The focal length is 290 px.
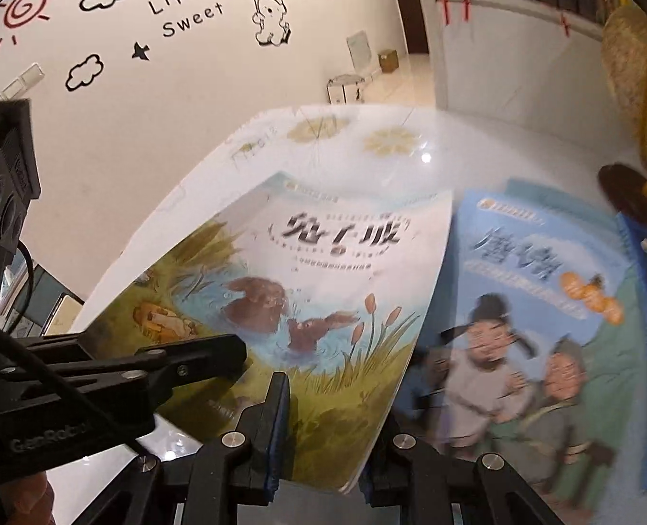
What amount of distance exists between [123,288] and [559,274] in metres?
0.403

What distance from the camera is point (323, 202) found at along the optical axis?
0.265 meters

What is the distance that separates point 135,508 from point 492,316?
185mm

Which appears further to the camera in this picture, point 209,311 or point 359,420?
point 209,311

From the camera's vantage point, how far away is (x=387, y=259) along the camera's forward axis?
0.184 meters

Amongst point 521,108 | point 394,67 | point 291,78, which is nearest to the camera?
point 521,108

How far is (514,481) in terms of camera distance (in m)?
0.048

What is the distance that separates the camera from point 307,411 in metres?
0.115

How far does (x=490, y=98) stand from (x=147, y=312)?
1.448ft

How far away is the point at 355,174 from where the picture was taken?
0.293 m

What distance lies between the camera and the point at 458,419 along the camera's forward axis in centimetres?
12.4

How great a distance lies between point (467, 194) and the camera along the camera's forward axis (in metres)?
0.229

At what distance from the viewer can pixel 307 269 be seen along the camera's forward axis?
0.191m

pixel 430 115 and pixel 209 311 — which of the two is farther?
pixel 430 115

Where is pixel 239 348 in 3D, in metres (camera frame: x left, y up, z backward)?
(0.040, -0.040, -0.132)

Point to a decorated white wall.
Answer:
[168, 43]

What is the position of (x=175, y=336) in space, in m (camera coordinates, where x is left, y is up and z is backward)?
(0.076, -0.036, -0.135)

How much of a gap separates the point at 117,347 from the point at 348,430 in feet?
0.375
